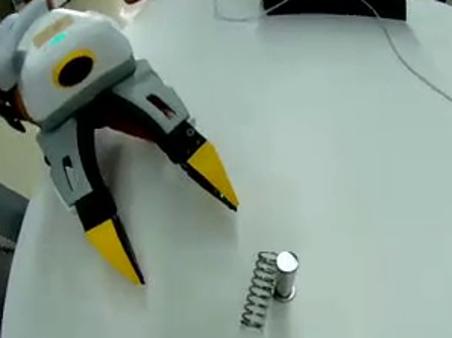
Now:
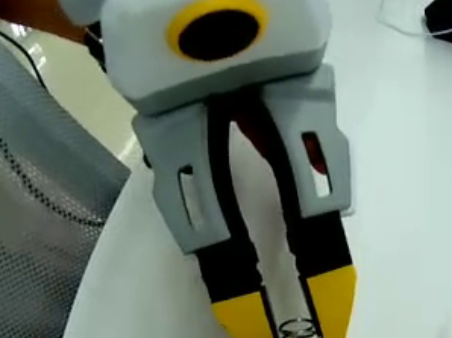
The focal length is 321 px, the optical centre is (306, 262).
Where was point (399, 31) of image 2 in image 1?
[234, 20]
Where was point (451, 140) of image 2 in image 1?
[275, 94]
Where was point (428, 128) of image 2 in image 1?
[253, 91]
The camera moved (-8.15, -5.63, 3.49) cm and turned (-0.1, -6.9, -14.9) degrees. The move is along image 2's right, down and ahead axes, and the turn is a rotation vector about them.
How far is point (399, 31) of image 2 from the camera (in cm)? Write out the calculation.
Match in image 1: (234, 20)
Lens distortion: too large to triangulate
Depth ~ 31.0 cm
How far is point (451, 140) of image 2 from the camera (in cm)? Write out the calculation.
Match in image 1: (275, 94)
Lens distortion: too large to triangulate
Depth ~ 25.1 cm
